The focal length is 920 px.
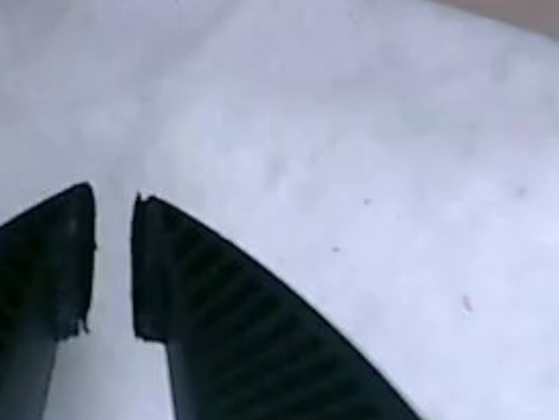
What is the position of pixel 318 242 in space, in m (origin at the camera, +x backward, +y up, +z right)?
(-0.152, -0.005, 0.006)

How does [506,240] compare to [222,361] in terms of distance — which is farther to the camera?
[506,240]

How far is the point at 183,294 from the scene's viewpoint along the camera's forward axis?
0.118 m

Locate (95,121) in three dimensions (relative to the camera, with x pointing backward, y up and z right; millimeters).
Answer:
(-150, 14, -30)

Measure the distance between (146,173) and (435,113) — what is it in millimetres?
48

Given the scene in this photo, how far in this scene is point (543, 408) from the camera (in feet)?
0.501

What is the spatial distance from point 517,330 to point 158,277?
61 millimetres

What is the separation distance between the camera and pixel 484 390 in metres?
0.152

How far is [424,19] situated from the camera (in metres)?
0.157

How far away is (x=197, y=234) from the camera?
0.426 ft

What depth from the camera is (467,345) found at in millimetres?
153

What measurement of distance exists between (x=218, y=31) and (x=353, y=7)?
0.023 meters

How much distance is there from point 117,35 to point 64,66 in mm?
10

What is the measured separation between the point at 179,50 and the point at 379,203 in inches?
1.63

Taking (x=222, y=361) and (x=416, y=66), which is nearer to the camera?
(x=222, y=361)

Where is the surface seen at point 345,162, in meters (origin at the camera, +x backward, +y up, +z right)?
(-0.153, 0.008, 0.011)

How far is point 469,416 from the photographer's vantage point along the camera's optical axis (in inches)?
5.97

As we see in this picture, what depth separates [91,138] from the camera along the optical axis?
15.0 cm

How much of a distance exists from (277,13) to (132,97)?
0.028 meters

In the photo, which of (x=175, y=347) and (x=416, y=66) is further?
(x=416, y=66)

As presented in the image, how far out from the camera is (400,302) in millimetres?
152
